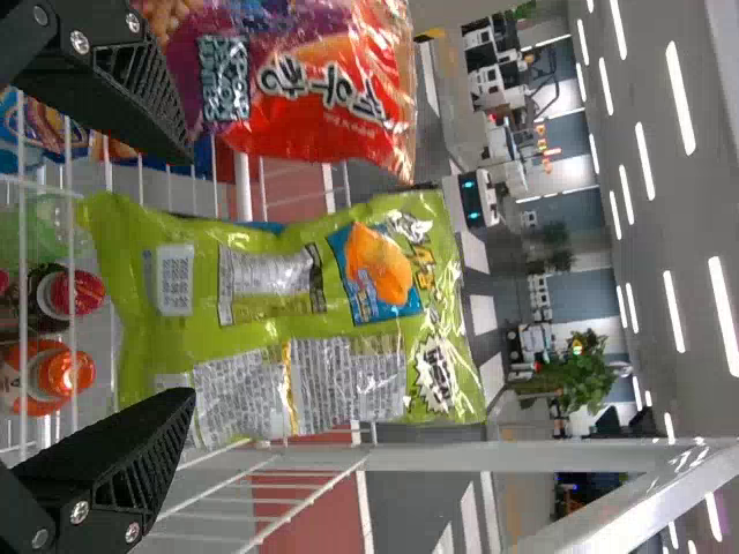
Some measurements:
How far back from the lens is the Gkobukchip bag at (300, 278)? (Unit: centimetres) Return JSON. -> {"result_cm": 27.7}
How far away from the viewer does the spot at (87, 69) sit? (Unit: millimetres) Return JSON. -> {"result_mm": 108}
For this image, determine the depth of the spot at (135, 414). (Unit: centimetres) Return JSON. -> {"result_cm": 13.1}
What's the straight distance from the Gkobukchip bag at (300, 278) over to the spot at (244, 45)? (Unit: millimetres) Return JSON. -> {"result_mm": 148}
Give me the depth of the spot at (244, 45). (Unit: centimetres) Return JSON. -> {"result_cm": 27.8}
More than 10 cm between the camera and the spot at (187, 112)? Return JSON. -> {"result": true}
